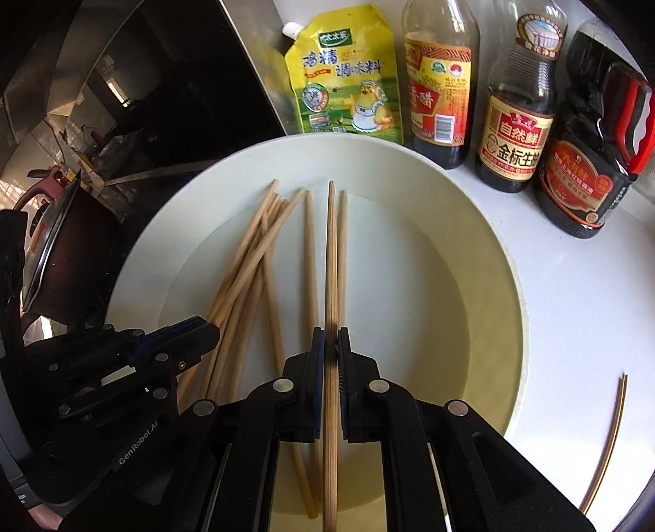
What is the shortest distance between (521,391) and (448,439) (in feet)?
0.15

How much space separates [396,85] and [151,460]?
313 millimetres

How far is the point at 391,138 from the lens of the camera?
0.25 meters

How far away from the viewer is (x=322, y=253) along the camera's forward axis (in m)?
0.19

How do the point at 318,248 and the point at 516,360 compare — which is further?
the point at 318,248

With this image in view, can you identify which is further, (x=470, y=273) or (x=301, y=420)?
(x=470, y=273)

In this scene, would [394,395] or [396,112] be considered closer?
[394,395]

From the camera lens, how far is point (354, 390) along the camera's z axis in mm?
79

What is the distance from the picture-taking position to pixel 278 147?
18.0cm

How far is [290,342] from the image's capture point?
6.53 inches

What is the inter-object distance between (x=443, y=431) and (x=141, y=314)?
246mm

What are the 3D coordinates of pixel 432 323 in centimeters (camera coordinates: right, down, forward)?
(6.5, 2.8, 14.8)

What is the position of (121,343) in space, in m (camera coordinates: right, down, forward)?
(-0.121, 0.037, 0.106)

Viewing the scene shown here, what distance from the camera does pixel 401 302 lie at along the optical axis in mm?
159

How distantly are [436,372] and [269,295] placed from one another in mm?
125

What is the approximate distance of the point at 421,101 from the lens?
167 millimetres

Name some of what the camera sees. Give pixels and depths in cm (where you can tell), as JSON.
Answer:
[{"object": "pan", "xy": [53, 254]}, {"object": "white bowl", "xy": [504, 264], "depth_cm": 9.7}]

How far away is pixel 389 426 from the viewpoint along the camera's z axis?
0.196 ft
